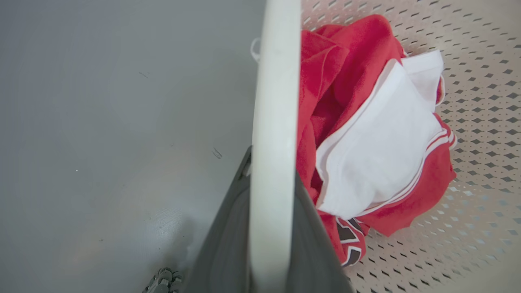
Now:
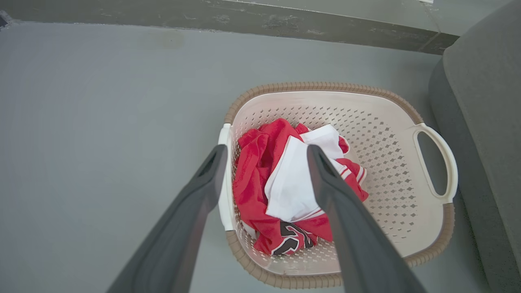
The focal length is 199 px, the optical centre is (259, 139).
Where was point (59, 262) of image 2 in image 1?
[73, 75]
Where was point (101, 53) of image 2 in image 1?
out of view
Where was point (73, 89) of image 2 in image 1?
out of view
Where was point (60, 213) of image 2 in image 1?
[70, 36]
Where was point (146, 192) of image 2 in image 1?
[147, 28]
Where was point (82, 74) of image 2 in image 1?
out of view
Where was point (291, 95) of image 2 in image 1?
out of view
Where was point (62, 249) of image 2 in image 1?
[75, 65]
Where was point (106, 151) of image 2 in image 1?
out of view
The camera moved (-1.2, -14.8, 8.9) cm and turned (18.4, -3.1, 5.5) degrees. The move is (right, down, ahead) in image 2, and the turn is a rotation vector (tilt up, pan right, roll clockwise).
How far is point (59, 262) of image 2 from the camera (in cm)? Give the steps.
Same point in image 1: (73, 75)
Lens distortion: too large to triangulate
Estimated depth ≈ 26.6 cm
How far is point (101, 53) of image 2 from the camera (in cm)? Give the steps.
Same point in image 1: out of view, so can't triangulate
Estimated depth ≈ 39.0 cm
